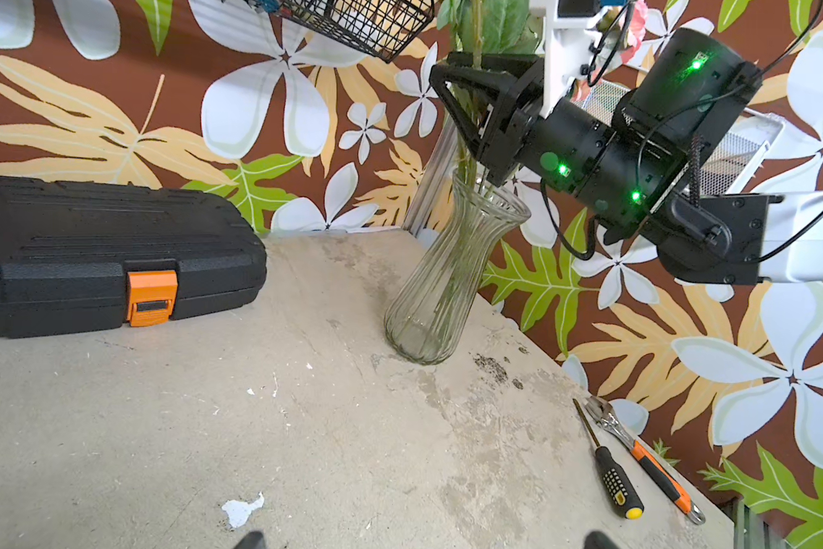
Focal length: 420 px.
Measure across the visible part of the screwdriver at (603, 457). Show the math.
Real span ≈ 18.6 cm
Edges: (574, 398), (634, 518)
Span in pixels = √((634 − 574)² + (518 − 398)²) = 134 px
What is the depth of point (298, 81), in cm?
53.6
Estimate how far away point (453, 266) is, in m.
0.476
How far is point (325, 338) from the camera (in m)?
0.495
